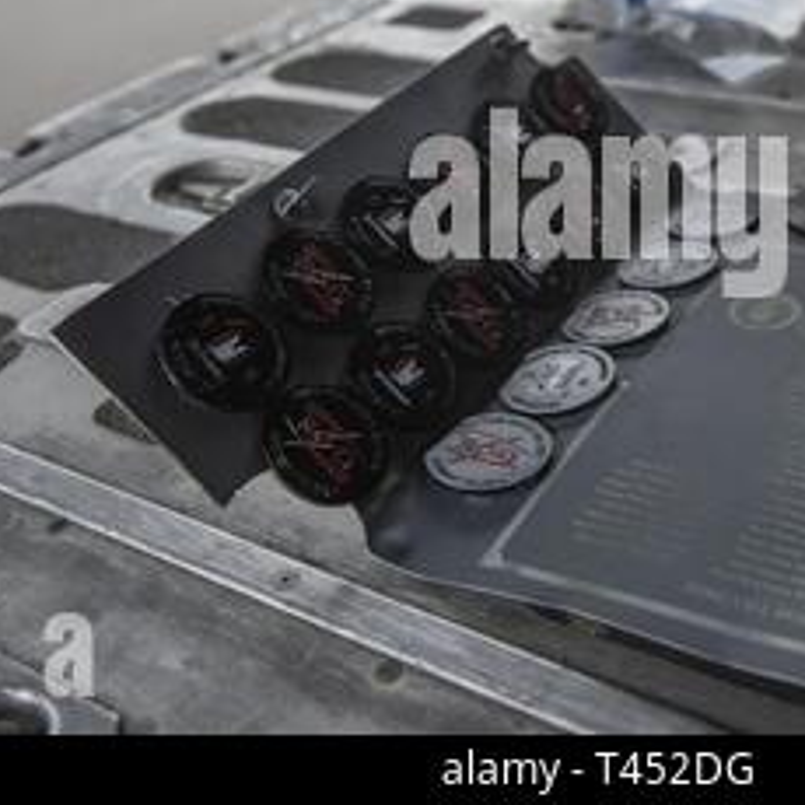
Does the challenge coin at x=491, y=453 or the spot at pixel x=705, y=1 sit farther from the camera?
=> spot at pixel x=705, y=1
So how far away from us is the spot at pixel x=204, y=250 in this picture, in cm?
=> 65.1
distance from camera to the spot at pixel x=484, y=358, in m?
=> 0.700
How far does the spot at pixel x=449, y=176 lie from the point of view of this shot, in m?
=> 0.725
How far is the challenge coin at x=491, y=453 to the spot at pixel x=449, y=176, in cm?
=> 11.4
